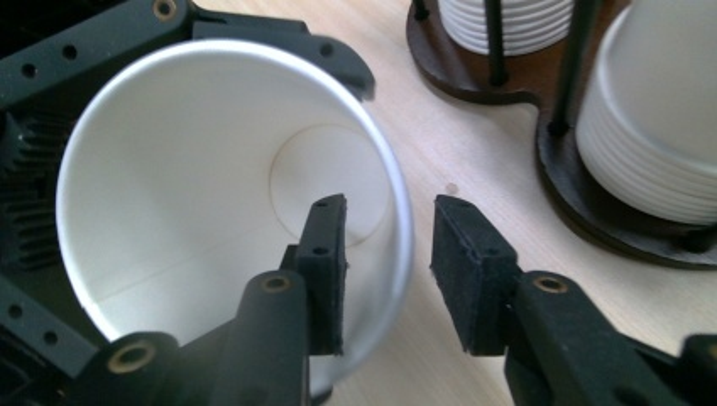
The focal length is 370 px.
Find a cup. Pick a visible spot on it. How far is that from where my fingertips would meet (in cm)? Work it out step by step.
Where the fingertips would meet: pixel (386, 231), depth ≈ 11.2 cm
Cup: pixel (193, 132), depth ≈ 9.9 cm
Ahead = object depth - fingertip depth = 9.9 - 11.2 = -1.3 cm
Right of the fingertips ≈ -5.3 cm
Down from the fingertips ≈ -2.8 cm
Total distance = sqrt(ahead^2 + right^2 + down^2) = sqrt((-1.3)^2 + (-5.3)^2 + (-2.8)^2) = 6.1 cm
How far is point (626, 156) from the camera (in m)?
0.118
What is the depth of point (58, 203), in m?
0.079
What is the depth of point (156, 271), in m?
0.100
